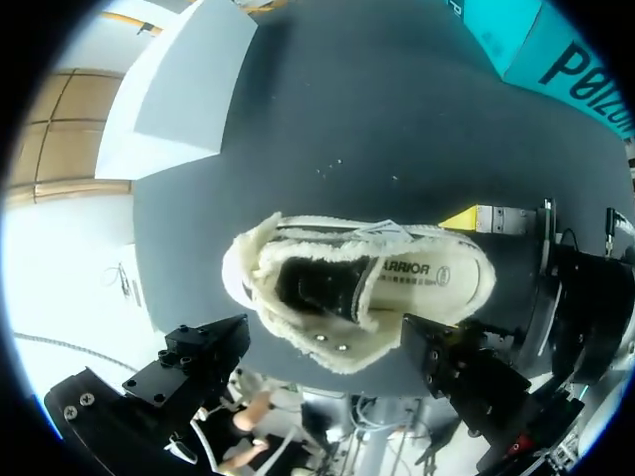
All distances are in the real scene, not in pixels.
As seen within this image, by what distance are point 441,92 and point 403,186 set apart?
4.79 inches

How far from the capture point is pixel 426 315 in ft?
0.496

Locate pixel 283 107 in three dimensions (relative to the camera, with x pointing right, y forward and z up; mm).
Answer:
(-43, 223, 161)

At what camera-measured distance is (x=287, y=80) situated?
0.218m

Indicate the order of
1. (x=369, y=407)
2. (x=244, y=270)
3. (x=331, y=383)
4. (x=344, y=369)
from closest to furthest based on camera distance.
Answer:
1. (x=344, y=369)
2. (x=244, y=270)
3. (x=331, y=383)
4. (x=369, y=407)

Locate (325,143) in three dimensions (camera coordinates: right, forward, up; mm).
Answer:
(8, 209, 101)

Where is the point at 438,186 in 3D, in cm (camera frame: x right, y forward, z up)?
(11.3, 17.2, 4.9)

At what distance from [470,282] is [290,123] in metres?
0.247

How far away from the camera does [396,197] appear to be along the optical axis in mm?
188

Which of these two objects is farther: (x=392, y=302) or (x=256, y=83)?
(x=256, y=83)

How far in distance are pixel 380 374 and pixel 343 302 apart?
0.480 feet

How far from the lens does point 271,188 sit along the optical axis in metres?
0.237

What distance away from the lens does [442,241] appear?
5.37 inches

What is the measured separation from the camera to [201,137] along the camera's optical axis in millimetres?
226

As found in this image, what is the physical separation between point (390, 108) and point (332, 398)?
0.988m

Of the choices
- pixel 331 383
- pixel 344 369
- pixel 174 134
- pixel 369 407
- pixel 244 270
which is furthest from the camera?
pixel 369 407

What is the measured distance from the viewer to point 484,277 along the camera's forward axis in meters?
0.127

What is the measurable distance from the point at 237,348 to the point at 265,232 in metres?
0.103

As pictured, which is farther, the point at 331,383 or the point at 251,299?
the point at 331,383

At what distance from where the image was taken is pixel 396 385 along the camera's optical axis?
0.651 feet

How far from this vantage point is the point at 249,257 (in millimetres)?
156

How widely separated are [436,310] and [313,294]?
104 millimetres

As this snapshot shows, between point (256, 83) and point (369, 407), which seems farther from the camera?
point (369, 407)
